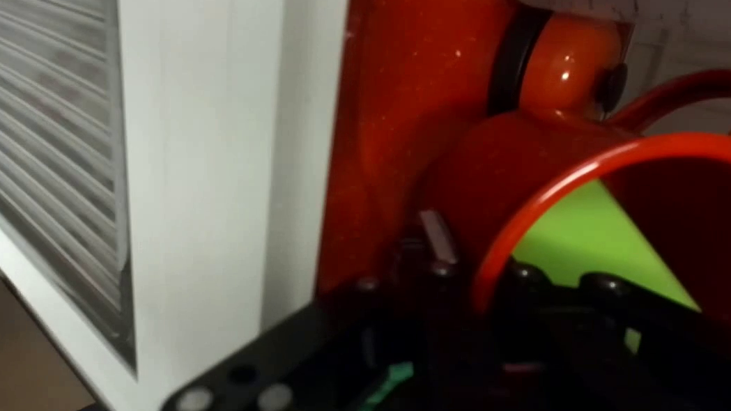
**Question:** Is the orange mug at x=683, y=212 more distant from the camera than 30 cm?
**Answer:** No

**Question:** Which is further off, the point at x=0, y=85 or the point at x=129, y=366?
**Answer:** The point at x=0, y=85

